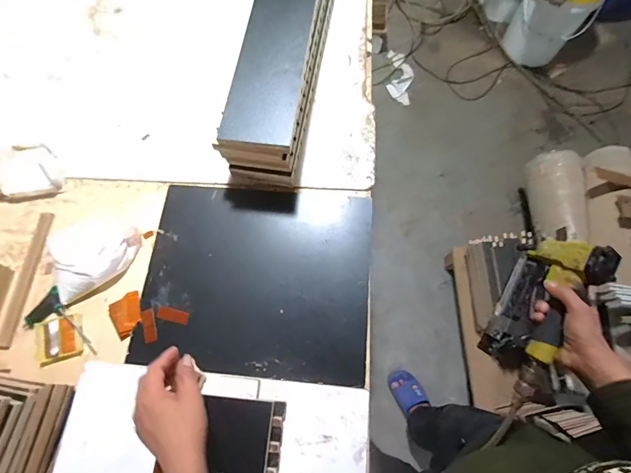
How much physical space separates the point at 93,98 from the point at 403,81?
1.346 metres

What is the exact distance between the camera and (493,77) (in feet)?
5.385

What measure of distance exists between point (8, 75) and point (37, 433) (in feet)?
2.352

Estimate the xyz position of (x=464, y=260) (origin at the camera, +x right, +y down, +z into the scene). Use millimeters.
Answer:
(541, 89, 1259)

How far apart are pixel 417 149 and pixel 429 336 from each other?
2.654 feet

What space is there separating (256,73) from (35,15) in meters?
0.608

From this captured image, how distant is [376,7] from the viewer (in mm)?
1542

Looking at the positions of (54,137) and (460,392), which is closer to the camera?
(54,137)

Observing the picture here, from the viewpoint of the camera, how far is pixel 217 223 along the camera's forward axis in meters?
0.610

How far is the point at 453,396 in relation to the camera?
48.71 inches

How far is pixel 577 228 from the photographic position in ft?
3.811

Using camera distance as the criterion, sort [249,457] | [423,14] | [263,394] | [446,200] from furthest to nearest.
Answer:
1. [423,14]
2. [446,200]
3. [263,394]
4. [249,457]

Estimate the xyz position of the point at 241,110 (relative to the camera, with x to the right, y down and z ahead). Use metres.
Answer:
(-0.116, -0.199, 0.544)

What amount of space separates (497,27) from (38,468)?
7.421 ft

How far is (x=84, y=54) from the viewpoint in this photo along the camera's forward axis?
745 mm

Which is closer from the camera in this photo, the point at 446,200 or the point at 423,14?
the point at 446,200

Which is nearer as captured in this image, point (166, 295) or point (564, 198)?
point (166, 295)

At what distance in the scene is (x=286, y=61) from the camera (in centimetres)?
57.0

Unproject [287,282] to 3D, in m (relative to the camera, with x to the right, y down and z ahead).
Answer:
(-0.048, 0.077, 0.582)

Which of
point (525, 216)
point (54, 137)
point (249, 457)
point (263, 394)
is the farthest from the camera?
point (525, 216)

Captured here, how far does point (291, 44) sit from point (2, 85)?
63.0 centimetres

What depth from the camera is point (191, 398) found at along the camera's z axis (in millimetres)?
374

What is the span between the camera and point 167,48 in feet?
2.375
